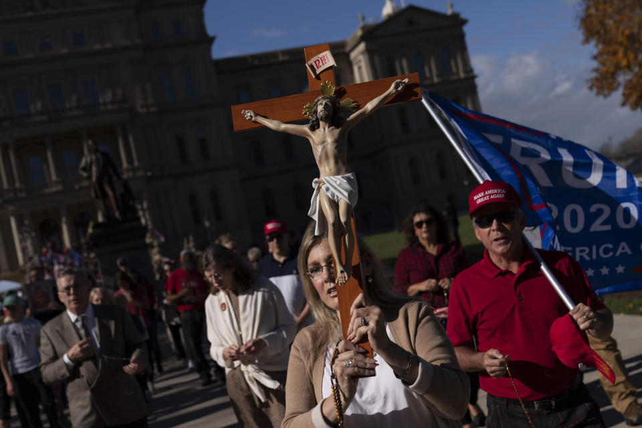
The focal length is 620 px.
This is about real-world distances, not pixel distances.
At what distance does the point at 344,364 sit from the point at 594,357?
4.69 ft

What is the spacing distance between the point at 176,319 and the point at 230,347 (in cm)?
678

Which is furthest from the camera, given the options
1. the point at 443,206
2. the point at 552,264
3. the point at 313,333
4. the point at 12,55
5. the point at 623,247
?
the point at 443,206

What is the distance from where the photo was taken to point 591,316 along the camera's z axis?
2812 millimetres

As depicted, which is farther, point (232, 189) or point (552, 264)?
point (232, 189)

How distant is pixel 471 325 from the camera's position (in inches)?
128

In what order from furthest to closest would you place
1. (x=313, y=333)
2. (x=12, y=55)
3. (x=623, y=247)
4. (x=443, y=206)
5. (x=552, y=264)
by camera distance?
(x=443, y=206) → (x=12, y=55) → (x=623, y=247) → (x=552, y=264) → (x=313, y=333)

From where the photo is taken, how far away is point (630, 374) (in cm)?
625

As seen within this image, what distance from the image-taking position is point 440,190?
184 feet

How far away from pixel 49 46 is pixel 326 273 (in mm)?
50411

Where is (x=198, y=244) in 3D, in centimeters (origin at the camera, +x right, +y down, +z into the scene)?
(-907, 226, 4603)

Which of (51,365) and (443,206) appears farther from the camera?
(443,206)

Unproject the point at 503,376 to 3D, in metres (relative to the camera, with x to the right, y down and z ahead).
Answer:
(0.94, 0.83, 3.18)

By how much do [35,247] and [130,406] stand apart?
42748 millimetres

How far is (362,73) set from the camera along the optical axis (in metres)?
54.9

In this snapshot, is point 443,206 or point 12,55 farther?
point 443,206

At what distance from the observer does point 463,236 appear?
81.7ft

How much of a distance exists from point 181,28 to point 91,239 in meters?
37.1

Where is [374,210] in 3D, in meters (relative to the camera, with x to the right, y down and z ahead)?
(4.97, -0.28, 57.94)

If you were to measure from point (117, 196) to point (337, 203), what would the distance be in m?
16.0

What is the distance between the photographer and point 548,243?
13.2 feet

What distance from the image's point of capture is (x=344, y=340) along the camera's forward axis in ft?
7.14

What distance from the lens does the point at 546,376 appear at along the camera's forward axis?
3082 mm
